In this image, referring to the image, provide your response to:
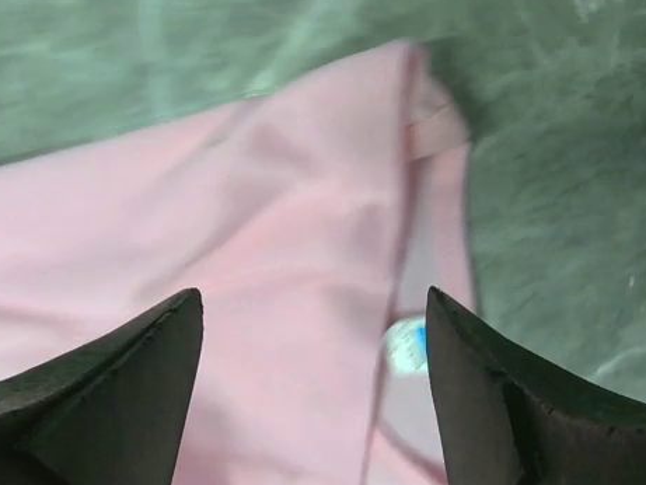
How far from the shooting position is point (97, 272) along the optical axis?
0.854 feet

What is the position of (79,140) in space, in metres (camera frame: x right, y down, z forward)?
(-0.109, -0.045, 0.246)

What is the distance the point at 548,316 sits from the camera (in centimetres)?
22.1

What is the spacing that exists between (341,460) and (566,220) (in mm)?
149

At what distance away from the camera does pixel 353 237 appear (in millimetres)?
230

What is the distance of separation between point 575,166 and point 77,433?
18.8 cm

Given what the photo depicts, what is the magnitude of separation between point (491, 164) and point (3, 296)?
0.241m

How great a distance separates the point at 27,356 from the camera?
28.6cm

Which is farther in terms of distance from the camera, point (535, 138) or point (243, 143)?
point (243, 143)

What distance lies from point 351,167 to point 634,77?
0.107 meters

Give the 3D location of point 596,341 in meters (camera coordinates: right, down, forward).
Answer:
(0.110, 0.040, 0.220)

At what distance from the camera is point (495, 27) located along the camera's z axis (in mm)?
196

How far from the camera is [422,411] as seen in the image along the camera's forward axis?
0.245 m

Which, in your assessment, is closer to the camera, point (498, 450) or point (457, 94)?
point (498, 450)

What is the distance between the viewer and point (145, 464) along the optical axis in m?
0.107

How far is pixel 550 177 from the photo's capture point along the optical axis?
0.206 metres

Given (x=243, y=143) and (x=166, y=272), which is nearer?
(x=243, y=143)
